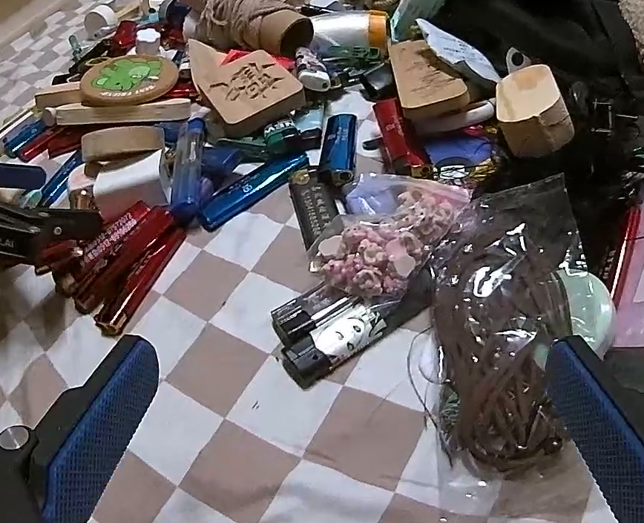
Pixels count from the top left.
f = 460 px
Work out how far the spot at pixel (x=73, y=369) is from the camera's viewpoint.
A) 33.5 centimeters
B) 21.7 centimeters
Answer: B
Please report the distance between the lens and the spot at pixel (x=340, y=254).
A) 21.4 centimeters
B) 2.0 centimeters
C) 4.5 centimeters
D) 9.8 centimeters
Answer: A
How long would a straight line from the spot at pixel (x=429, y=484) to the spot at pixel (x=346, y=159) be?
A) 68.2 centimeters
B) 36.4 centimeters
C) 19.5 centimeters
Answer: C
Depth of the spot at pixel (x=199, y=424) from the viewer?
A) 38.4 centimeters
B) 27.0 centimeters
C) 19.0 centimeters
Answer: C
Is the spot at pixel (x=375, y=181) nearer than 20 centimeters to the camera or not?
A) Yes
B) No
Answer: B
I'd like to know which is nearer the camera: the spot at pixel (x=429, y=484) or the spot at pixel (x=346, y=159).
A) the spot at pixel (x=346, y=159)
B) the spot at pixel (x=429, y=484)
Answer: B
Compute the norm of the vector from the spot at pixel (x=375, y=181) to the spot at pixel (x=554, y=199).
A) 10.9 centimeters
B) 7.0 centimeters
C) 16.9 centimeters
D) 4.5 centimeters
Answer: A
